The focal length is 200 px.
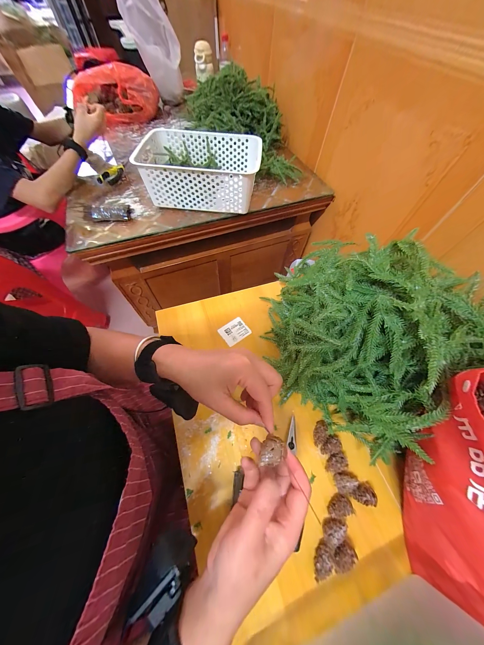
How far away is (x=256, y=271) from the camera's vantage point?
0.888 m

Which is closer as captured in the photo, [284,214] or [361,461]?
[361,461]

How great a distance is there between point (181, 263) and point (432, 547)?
30.86 inches

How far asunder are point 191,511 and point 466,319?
1.467ft

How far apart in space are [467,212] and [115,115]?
129.8 cm

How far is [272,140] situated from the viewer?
0.786 m

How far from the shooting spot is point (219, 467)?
320 mm

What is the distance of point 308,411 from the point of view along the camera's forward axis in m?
0.363

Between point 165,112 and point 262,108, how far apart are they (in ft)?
1.891

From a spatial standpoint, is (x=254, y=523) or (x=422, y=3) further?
(x=422, y=3)

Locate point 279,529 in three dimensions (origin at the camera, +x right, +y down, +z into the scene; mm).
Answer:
(33, 179, 176)

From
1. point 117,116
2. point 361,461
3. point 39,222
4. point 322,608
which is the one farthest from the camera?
point 117,116

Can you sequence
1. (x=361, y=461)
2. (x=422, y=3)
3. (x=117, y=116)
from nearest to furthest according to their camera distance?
1. (x=361, y=461)
2. (x=422, y=3)
3. (x=117, y=116)

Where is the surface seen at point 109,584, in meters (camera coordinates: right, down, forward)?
(-0.106, 0.209, 0.162)

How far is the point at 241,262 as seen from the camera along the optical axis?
81.3 cm

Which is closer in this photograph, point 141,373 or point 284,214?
point 141,373

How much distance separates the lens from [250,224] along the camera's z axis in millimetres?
643

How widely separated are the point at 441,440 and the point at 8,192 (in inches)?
41.18

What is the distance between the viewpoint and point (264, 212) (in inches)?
24.39

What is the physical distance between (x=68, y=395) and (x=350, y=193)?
0.866m

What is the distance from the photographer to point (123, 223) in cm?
55.7

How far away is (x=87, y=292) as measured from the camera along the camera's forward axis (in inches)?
46.89

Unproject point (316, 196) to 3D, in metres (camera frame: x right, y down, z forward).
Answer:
(0.238, -0.402, 0.648)
